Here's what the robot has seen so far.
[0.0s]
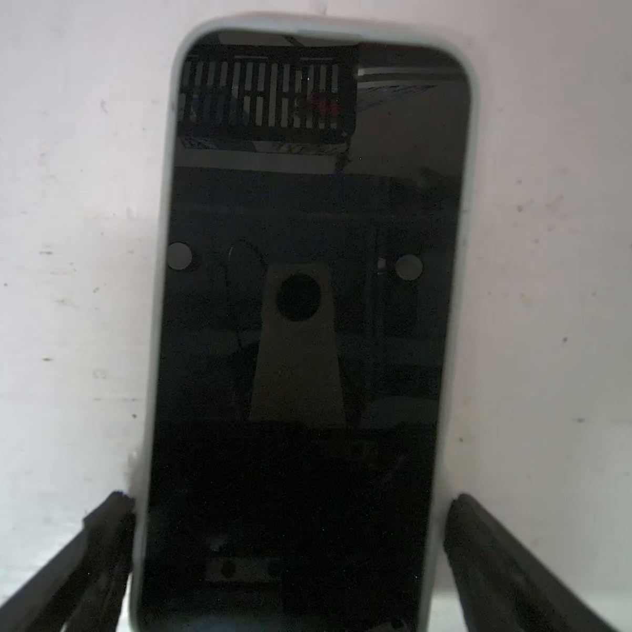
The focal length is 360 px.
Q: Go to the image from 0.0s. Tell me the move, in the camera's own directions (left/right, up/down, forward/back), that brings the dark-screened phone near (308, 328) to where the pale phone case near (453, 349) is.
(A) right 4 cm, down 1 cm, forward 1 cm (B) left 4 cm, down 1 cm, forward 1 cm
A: A
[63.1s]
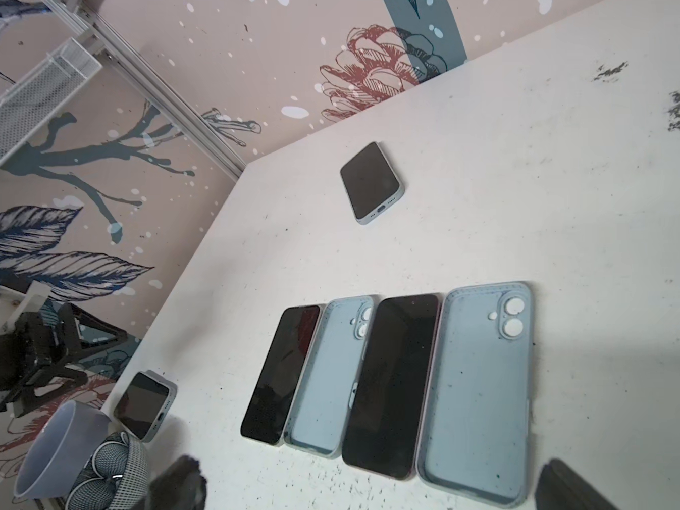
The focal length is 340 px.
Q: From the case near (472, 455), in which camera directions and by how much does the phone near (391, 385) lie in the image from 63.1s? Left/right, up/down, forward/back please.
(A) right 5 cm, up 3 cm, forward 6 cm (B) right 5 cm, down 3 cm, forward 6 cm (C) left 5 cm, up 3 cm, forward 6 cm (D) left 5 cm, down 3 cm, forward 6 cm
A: C
